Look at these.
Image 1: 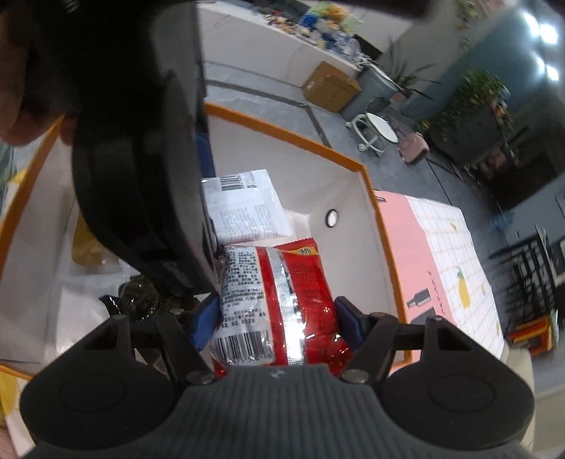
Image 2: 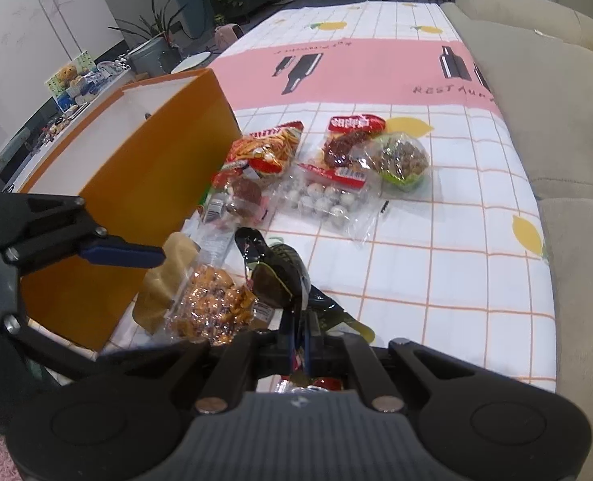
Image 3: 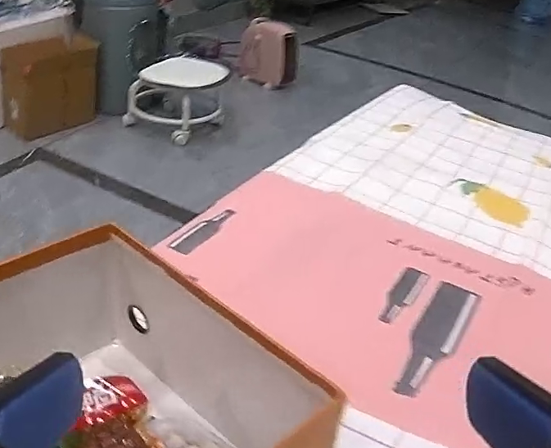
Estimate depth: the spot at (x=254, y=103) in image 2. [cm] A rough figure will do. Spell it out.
Forty-three centimetres
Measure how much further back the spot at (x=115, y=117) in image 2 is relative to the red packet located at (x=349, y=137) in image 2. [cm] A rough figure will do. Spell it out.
Seven centimetres
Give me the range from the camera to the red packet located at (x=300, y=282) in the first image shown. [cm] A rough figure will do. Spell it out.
Thirteen centimetres
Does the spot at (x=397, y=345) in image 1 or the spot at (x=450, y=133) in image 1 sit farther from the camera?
The spot at (x=450, y=133) in image 1
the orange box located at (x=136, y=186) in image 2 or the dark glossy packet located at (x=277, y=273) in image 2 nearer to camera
The dark glossy packet
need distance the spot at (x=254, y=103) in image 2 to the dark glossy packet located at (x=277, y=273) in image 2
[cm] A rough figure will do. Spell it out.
Thirty-eight centimetres
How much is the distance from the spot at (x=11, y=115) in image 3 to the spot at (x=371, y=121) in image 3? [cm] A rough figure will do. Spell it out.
One hundred seventeen centimetres
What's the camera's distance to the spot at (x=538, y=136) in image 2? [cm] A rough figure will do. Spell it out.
Twenty-seven centimetres
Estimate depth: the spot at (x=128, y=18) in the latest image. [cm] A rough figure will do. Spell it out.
One hundred seventy-one centimetres
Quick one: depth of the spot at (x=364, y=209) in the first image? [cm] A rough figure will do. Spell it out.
Twenty-eight centimetres
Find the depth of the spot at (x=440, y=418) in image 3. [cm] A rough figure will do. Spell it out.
Forty-five centimetres
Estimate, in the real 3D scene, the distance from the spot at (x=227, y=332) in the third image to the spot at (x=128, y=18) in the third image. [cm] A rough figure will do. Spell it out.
One hundred fifty-six centimetres
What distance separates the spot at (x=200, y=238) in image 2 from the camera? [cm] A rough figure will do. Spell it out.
Twenty-nine centimetres
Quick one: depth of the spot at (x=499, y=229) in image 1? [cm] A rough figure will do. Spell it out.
Three hundred twenty-seven centimetres
